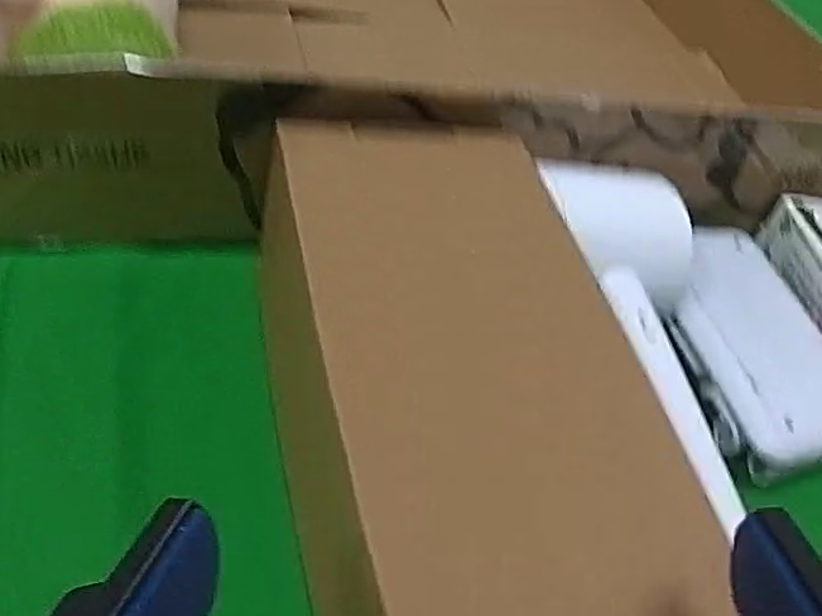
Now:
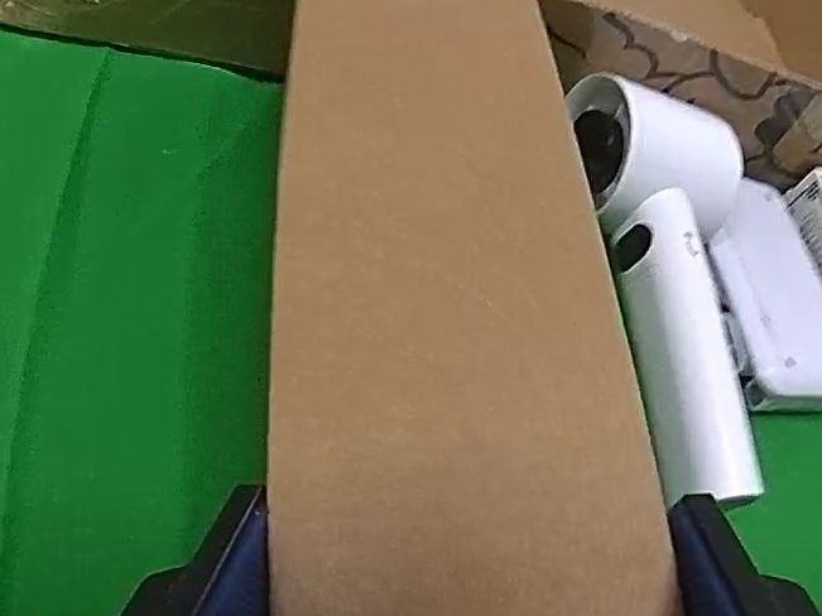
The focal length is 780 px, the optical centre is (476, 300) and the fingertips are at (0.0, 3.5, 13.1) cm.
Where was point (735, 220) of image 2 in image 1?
[701, 281]
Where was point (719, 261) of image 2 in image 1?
[689, 332]
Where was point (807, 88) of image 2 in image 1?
[745, 121]
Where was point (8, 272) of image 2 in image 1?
out of view
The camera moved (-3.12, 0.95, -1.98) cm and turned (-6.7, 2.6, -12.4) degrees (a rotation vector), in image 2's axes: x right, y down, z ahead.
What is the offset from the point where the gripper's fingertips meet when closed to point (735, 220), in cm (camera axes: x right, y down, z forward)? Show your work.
Match in image 1: (701, 281)
Lens distortion: too large to triangulate
Estimated depth ≈ 30.6 cm
Right of the camera ≈ 10.6 cm
Down from the camera ≈ -3.3 cm
From the fingertips = (right, down, depth) - fingertips = (10.6, -3.3, 30.6) - (0.0, 3.5, 13.1) = (10.6, -6.8, 17.5) cm
If I closed now, would that point be between the fingertips? no
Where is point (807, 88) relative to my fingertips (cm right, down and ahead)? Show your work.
Match in image 1: (745, 121)
Lens distortion: too large to triangulate
Estimated depth ≈ 30.3 cm
Right of the camera ≈ 14.2 cm
Down from the camera ≈ -9.0 cm
From the fingertips = (right, down, depth) - fingertips = (14.2, -9.0, 30.3) - (0.0, 3.5, 13.1) = (14.2, -12.5, 17.2) cm
If I closed now, would that point be between the fingertips? no
